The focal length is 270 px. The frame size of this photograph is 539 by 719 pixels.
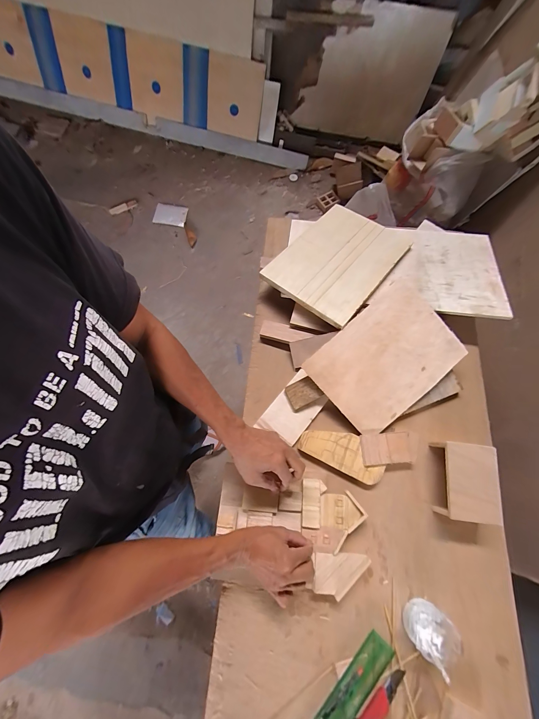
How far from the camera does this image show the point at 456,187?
1028 mm

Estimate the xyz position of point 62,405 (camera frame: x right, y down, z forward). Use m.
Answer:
(-0.175, 0.039, 0.226)

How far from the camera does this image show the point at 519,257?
33.43 inches

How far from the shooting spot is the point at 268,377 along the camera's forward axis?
60.9cm

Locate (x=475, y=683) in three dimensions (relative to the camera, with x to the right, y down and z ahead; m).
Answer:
(0.342, 0.537, 0.444)

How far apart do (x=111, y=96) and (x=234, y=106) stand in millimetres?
787

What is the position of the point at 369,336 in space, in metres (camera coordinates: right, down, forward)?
(0.207, -0.048, 0.554)

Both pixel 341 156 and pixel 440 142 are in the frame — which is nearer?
pixel 440 142

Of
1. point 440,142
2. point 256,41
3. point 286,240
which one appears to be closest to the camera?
point 286,240

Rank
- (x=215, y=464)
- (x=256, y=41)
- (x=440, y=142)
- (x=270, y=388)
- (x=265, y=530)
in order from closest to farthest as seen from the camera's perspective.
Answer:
1. (x=265, y=530)
2. (x=270, y=388)
3. (x=440, y=142)
4. (x=215, y=464)
5. (x=256, y=41)

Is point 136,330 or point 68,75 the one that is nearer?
point 136,330

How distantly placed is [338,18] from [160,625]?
9.120 ft

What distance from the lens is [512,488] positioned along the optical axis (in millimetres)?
695

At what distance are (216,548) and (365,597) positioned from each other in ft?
0.977

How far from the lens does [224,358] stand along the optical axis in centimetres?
142.6

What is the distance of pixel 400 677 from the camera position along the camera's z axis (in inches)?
17.32

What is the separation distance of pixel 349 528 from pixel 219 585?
996 millimetres

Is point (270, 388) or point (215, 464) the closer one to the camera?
point (270, 388)

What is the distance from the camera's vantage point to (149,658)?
3.342 feet

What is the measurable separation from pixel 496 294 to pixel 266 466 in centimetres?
61.6

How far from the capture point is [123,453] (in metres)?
0.332

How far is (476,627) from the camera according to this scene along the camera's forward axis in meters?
0.471

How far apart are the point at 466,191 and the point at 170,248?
1.431 m
